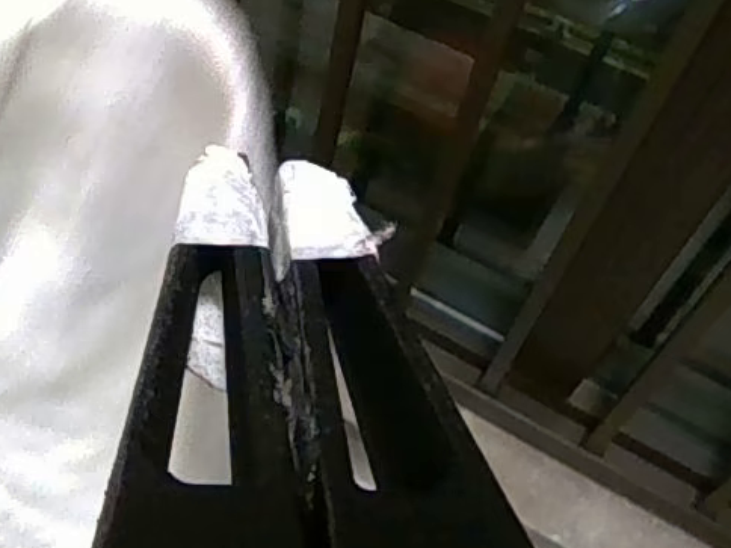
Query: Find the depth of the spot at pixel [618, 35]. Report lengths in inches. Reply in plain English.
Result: In this image, the depth of the spot at pixel [618, 35] is roughly 32.0 in.
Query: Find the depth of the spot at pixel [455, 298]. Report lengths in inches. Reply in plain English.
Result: In this image, the depth of the spot at pixel [455, 298] is roughly 44.8 in.
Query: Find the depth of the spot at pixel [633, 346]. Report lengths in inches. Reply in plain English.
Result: In this image, the depth of the spot at pixel [633, 346] is roughly 40.6 in.
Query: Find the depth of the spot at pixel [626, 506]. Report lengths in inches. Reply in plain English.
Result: In this image, the depth of the spot at pixel [626, 506] is roughly 44.0 in.
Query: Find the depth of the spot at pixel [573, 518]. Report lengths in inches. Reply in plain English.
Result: In this image, the depth of the spot at pixel [573, 518] is roughly 43.5 in.
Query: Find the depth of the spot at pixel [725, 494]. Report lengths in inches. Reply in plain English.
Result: In this image, the depth of the spot at pixel [725, 494] is roughly 42.5 in.
